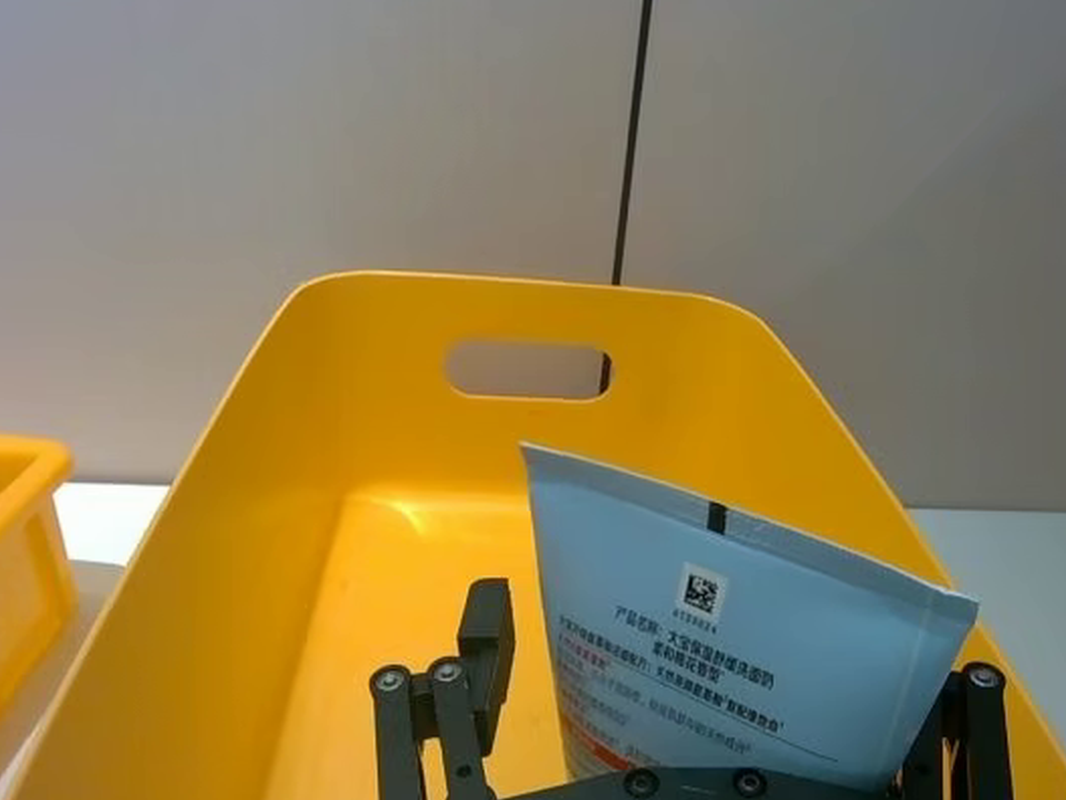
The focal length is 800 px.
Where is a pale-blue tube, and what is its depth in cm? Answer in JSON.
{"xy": [737, 609], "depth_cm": 12.6}
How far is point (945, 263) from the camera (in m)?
0.402
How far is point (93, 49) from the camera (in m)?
0.311
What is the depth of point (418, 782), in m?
0.130
